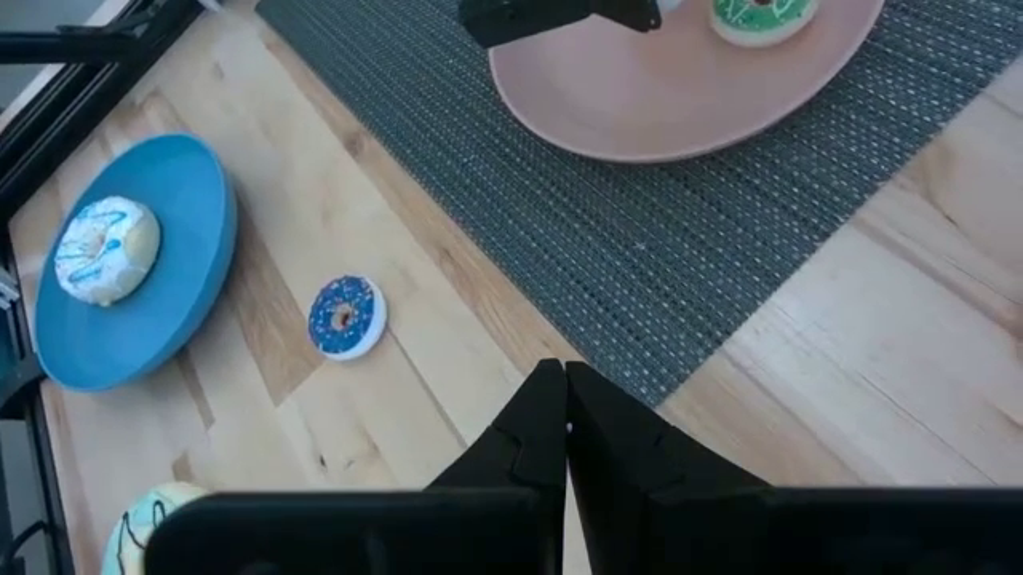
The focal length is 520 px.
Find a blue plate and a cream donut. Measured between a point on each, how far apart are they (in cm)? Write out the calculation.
Blue plate: at (104, 344), depth ≈ 38.5 cm
Cream donut: at (107, 246), depth ≈ 37.9 cm
Difference across the image ≈ 7.3 cm
Depth difference = 38.5 − 37.9 = 0.6 cm
Total distance = √(difference across the image² + depth difference²) = √(7.3² + 0.6²) = 7.3 cm
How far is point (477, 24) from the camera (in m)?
0.19
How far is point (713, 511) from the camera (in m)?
0.04
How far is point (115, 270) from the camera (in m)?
0.38
